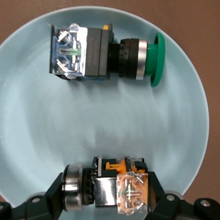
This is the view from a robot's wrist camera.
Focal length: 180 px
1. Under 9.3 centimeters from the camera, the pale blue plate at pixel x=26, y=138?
No.
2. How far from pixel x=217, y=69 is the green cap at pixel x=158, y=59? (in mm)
67 millimeters.
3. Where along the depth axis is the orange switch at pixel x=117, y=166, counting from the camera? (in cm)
13.5 centimeters.
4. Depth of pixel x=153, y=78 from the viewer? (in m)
0.129 meters.
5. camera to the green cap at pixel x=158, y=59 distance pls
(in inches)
4.7 inches.
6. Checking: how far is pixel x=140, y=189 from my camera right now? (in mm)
125 millimeters.
